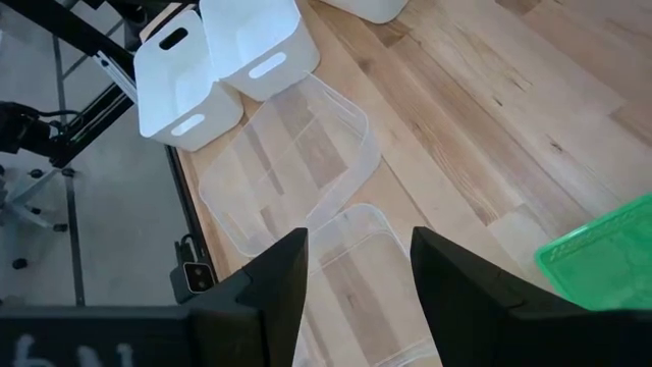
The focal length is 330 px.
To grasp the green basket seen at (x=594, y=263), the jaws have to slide right.
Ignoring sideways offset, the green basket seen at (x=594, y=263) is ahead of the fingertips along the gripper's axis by 15.2 centimetres.
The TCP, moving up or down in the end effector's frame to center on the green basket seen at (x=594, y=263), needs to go 10.9 centimetres down.
